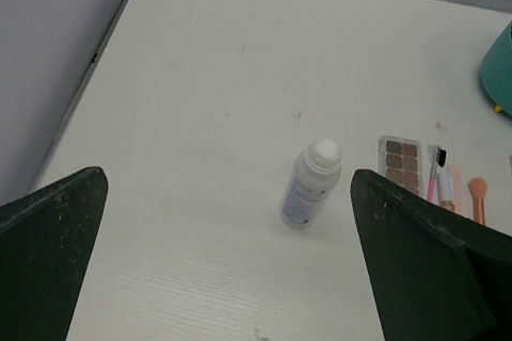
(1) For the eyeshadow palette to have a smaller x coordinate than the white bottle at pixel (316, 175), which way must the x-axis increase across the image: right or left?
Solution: left
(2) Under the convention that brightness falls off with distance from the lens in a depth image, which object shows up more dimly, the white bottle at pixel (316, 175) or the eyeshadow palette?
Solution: the eyeshadow palette
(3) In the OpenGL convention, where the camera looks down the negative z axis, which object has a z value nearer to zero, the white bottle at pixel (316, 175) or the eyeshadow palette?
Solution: the white bottle
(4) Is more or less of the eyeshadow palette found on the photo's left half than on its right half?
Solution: less
